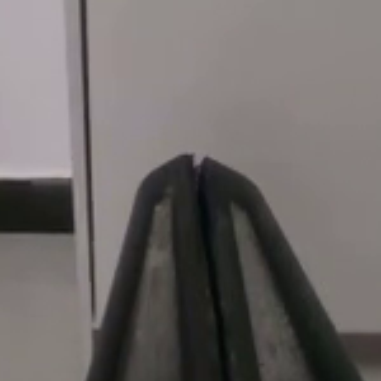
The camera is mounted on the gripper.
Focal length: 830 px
camera depth of the point at (359, 34) (inches): 17.4
further back: the point at (42, 178) or the point at (374, 163): point at (42, 178)
more distant of the point at (92, 290) / the point at (31, 324): point at (31, 324)
the point at (372, 278) camera depth (inches): 22.0
depth of the point at (42, 359) (inches): 27.6
distance from the point at (31, 324) to the point at (92, 290) (inches): 8.4
